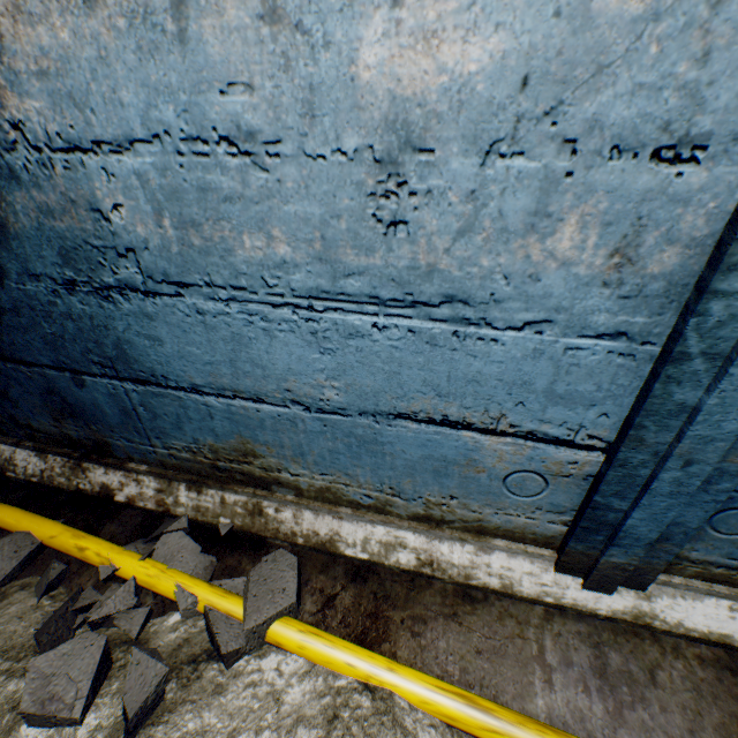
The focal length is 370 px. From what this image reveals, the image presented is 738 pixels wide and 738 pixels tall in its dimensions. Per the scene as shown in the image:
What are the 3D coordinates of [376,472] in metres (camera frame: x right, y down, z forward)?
(0.02, 0.33, 1.17)

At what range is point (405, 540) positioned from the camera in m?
1.27

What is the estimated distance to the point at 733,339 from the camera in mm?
665

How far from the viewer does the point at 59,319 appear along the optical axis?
1.11m

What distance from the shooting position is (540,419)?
2.97 feet

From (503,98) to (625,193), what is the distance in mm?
255

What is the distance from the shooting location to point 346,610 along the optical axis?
119 cm

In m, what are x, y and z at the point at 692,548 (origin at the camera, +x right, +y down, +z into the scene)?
(0.90, 0.50, 1.03)

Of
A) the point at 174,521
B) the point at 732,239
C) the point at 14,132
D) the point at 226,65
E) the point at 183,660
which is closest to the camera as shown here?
the point at 732,239

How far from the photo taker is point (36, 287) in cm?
106

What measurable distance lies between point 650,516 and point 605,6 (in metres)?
1.03

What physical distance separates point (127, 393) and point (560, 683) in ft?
5.20

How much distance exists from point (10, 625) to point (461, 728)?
1.33m

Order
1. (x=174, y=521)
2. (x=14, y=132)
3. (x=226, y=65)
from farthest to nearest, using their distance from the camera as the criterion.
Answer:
(x=174, y=521) > (x=14, y=132) > (x=226, y=65)

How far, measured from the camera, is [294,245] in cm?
80

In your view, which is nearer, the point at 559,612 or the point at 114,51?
the point at 114,51

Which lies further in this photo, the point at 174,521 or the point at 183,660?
the point at 174,521

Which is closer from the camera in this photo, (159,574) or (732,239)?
(732,239)

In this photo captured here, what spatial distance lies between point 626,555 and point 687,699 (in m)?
0.41

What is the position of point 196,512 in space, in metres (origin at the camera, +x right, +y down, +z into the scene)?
(-0.67, 0.56, 1.43)

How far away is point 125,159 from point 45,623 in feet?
4.40

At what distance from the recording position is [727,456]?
800 millimetres

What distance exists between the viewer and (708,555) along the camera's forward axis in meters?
1.03
